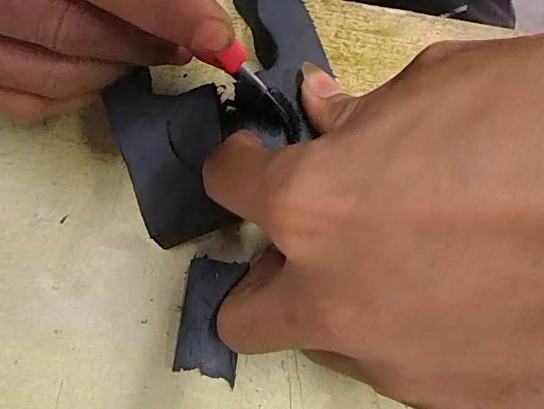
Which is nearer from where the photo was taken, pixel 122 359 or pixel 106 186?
pixel 122 359

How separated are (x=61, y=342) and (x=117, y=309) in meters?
0.021

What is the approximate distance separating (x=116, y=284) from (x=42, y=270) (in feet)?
0.091

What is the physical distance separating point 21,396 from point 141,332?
42mm

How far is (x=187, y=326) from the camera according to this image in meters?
0.142

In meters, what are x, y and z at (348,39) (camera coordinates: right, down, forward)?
(0.035, -0.076, 0.191)

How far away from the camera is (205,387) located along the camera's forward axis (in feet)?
0.461

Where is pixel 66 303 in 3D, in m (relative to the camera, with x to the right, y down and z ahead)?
(-0.073, 0.035, 0.148)

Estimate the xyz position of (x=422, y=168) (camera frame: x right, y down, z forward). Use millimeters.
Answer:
(26, -6, 72)

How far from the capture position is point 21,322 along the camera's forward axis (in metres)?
0.145

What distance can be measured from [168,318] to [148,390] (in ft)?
0.078

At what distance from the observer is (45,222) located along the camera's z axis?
15.8 cm

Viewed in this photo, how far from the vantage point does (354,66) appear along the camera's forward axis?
18.7 cm

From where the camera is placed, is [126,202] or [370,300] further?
[126,202]

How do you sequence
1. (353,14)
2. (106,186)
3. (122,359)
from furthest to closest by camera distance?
(353,14)
(106,186)
(122,359)

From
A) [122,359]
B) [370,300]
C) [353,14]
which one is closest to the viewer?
[370,300]

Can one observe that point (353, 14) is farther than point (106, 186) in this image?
Yes

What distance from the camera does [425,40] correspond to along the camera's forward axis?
19.3 centimetres

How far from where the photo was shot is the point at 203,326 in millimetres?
142

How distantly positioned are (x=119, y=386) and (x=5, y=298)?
52 mm

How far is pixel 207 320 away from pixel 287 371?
3.3cm

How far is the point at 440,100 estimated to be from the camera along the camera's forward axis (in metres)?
0.075

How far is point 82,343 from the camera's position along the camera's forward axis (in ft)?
0.473
